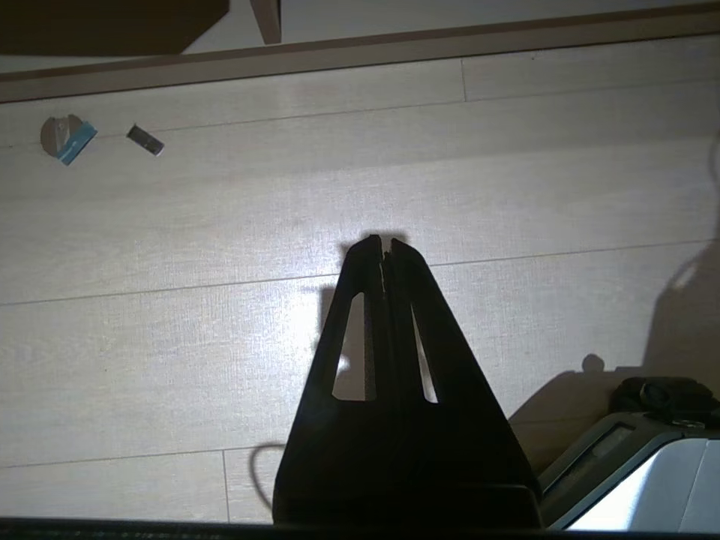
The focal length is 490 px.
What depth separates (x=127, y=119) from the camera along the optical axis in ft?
1.930

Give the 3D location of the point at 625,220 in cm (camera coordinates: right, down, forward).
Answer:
(31.8, -6.0, 59.6)

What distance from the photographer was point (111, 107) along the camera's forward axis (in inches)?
23.16

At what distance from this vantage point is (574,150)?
599 millimetres

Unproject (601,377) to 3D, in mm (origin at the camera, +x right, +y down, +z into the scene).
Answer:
(286, 128, 587)

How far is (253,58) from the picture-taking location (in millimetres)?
543

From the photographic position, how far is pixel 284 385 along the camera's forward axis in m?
0.578

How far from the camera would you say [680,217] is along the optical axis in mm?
598

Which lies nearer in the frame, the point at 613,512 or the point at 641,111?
the point at 613,512

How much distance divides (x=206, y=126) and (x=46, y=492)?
1.593 ft

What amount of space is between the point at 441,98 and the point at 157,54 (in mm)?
327

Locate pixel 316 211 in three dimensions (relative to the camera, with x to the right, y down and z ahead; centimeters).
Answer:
(-5.3, -7.0, 58.8)

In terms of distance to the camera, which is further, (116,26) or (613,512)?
(116,26)

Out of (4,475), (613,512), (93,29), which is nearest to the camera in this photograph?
(613,512)

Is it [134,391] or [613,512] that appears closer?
[613,512]

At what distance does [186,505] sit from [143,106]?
1.596 ft

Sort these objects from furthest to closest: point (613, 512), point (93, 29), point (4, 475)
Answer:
1. point (4, 475)
2. point (93, 29)
3. point (613, 512)

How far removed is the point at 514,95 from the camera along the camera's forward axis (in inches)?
23.61

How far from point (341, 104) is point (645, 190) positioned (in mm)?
380

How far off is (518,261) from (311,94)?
1.054ft

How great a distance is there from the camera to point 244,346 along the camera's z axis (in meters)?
0.579

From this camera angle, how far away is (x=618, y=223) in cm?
59.6

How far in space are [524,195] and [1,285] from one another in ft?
2.127
